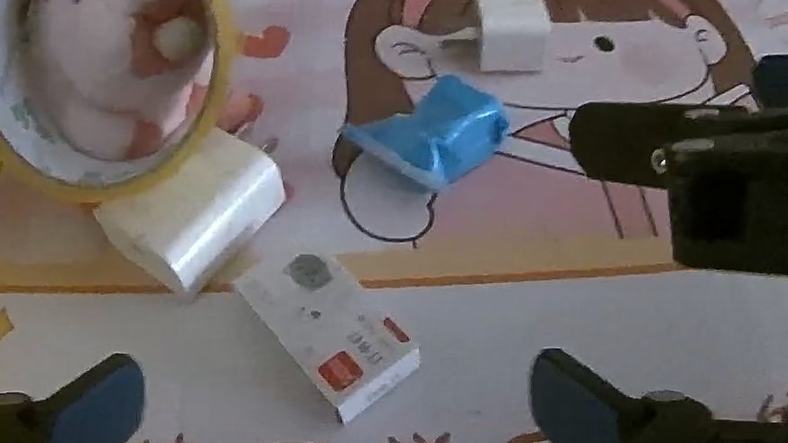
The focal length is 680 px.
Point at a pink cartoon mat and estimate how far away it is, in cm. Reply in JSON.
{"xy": [636, 288], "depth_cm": 21.0}
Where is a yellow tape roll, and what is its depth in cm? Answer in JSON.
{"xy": [95, 44], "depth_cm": 18.7}
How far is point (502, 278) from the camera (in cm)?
21.8
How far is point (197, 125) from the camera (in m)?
0.18
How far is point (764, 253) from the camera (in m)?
0.09
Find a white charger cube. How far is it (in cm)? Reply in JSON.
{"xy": [510, 31], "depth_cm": 26.1}
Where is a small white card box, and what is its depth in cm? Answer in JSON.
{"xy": [329, 337], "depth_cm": 19.3}
